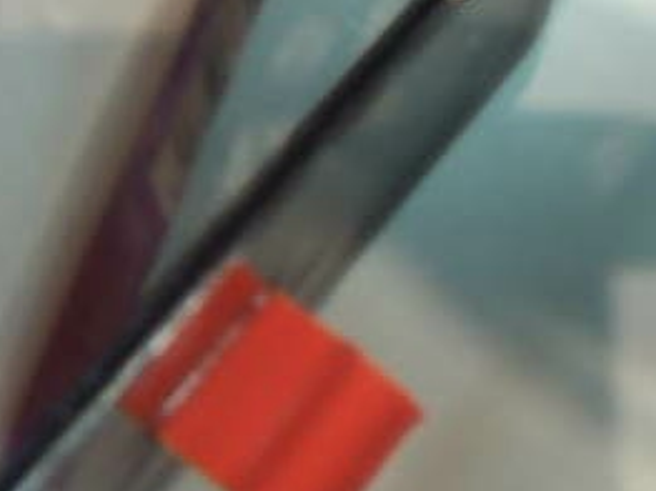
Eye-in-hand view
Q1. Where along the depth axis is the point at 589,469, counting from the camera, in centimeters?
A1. 16.5 cm

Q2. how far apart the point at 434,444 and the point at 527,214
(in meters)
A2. 0.039 m

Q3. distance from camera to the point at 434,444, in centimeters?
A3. 16.8 cm

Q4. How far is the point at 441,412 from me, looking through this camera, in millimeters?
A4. 169 mm

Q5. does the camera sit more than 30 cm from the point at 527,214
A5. no

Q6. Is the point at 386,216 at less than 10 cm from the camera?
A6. no

